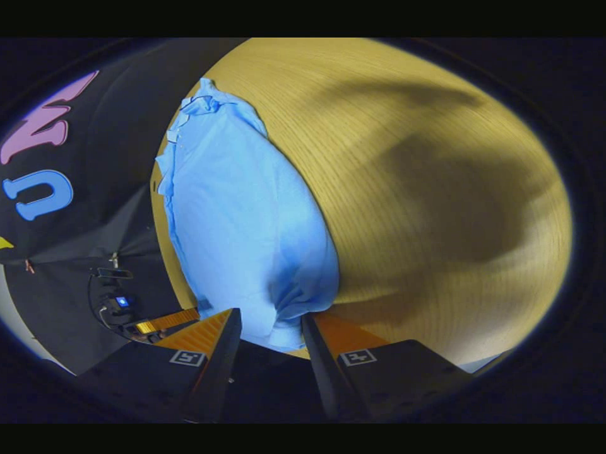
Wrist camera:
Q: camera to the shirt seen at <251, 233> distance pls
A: 21.6 centimeters
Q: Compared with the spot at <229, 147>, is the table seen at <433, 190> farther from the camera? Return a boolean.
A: false
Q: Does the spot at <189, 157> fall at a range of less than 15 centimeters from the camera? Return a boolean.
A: false
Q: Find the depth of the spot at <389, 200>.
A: 11.7 centimeters
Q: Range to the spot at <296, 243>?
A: 15.8 centimeters
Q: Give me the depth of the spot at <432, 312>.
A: 9.7 centimeters
